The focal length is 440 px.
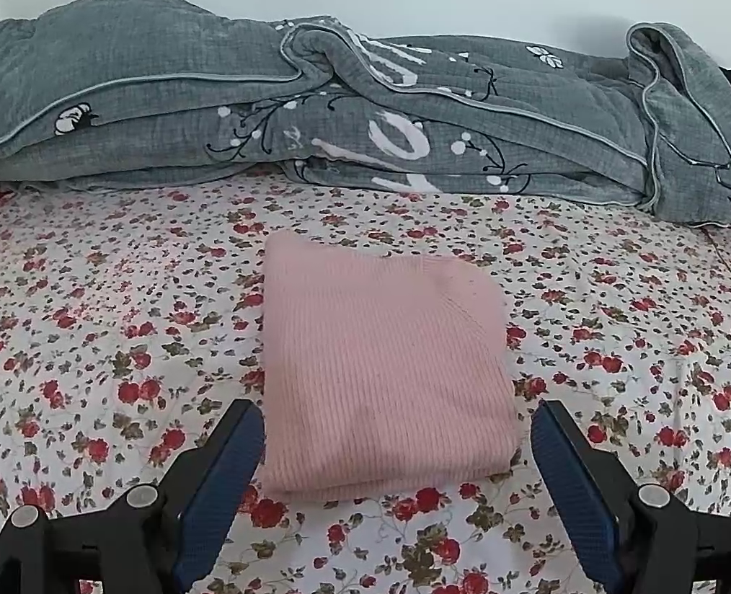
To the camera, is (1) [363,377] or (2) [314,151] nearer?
(1) [363,377]

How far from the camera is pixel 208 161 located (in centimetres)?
63.2

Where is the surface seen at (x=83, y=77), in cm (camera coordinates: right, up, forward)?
(-42.3, 31.8, 49.9)

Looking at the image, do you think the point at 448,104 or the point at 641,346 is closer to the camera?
the point at 641,346

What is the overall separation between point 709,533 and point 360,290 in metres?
0.33

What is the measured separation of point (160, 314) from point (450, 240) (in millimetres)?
363

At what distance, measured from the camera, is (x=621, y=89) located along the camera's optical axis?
687 millimetres

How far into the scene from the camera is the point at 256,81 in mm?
594

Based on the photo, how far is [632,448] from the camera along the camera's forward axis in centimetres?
30.9

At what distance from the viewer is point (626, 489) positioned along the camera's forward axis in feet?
0.24

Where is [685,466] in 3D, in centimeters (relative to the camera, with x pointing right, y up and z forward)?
(27.0, -14.7, 28.6)

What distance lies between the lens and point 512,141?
0.62 meters

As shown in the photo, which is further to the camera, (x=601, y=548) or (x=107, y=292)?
(x=107, y=292)

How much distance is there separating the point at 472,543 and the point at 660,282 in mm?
438

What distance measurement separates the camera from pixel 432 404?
284mm

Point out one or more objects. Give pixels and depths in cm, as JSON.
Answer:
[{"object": "pink sweater", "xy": [383, 368], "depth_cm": 30.5}, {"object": "grey quilt", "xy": [153, 108], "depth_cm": 54.8}, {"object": "floral bed", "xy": [621, 310], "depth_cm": 44.3}]

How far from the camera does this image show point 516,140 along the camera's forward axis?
621 millimetres

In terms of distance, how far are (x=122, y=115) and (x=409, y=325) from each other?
52.0 cm
